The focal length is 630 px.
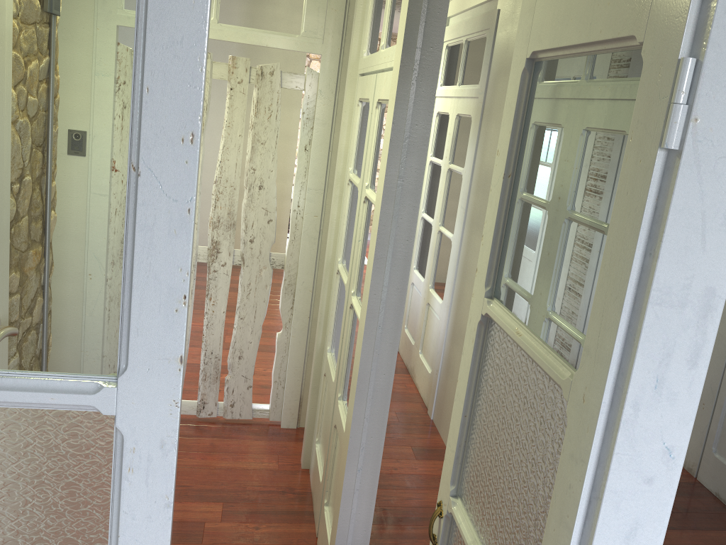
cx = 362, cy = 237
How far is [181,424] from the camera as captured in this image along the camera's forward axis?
12.1 feet

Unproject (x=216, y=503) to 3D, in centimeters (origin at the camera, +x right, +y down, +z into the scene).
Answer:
(-70, 128, 302)

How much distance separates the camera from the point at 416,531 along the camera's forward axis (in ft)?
9.87

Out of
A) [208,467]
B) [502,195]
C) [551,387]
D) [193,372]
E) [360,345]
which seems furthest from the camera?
[193,372]

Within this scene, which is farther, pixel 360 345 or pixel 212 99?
pixel 212 99

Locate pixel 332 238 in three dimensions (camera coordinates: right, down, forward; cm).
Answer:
(-15, 0, 314)

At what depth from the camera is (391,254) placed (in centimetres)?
194

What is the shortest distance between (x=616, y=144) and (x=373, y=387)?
1371 millimetres

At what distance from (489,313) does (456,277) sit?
9.03 feet

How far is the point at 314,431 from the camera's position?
3.32 meters

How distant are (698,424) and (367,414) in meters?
2.78

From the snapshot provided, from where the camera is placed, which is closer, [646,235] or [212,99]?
[646,235]

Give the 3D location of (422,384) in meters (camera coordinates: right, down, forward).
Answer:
(0.42, 1.03, 4.43)

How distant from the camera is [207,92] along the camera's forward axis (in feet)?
11.0

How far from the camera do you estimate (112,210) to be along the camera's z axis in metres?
0.65

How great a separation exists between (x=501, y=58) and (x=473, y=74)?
3691 mm

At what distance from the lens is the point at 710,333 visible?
0.76 meters

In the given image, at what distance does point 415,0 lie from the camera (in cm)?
178

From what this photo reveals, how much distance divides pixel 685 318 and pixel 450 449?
702 mm

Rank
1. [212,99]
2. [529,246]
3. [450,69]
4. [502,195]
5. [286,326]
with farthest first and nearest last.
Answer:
[212,99] > [450,69] > [286,326] > [502,195] > [529,246]

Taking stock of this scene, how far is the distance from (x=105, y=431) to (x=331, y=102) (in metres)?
2.86

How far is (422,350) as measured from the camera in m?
4.55

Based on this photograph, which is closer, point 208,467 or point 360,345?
point 360,345
